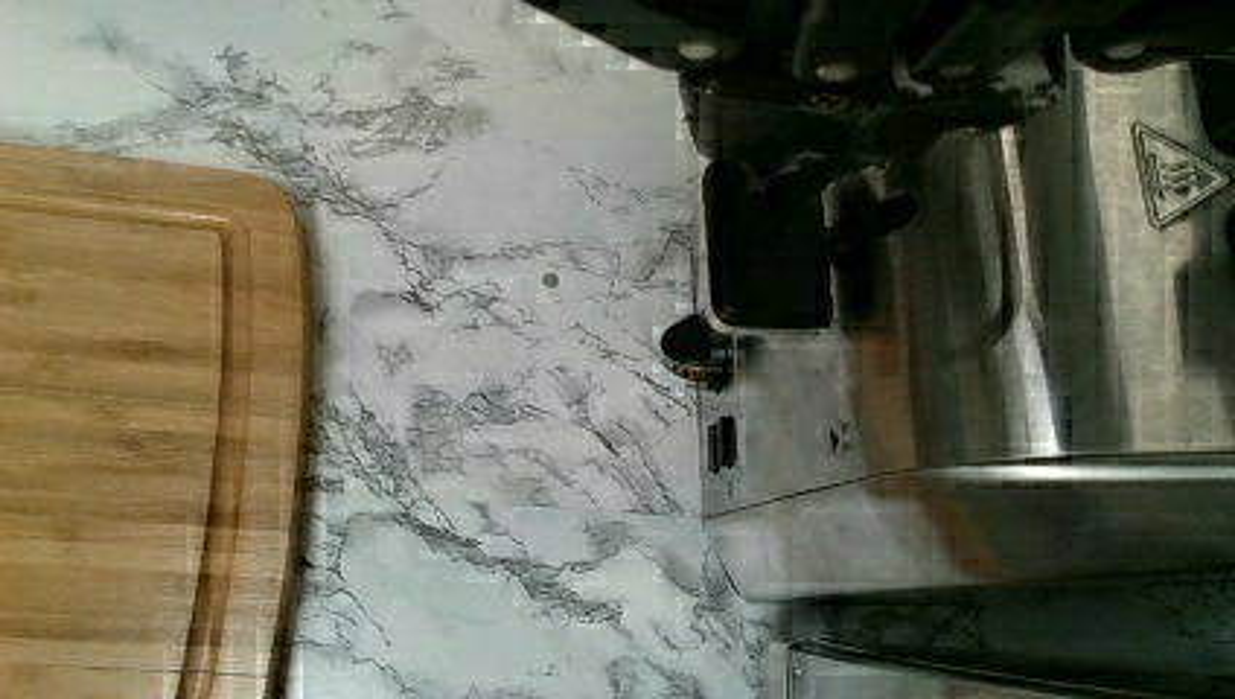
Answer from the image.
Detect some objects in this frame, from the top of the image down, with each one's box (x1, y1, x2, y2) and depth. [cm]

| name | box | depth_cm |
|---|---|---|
| stainless steel toaster | [696, 64, 1235, 600] | 16.8 |
| wooden cutting board | [0, 146, 306, 699] | 30.1 |

